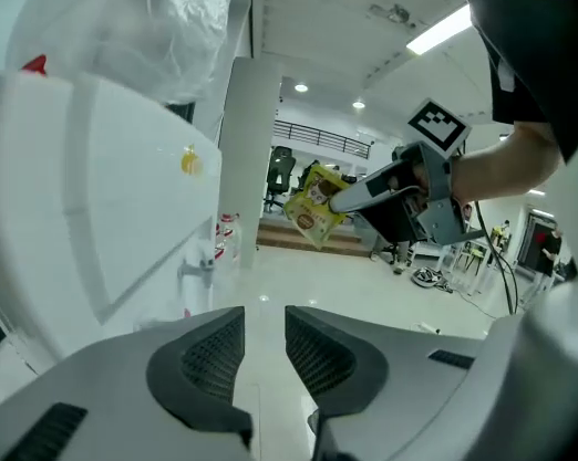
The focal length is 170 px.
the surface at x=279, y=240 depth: 229.2 centimetres
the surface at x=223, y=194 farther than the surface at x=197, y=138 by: 116.8 centimetres
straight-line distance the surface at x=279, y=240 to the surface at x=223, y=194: 116.0 centimetres
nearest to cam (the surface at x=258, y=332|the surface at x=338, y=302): the surface at x=258, y=332
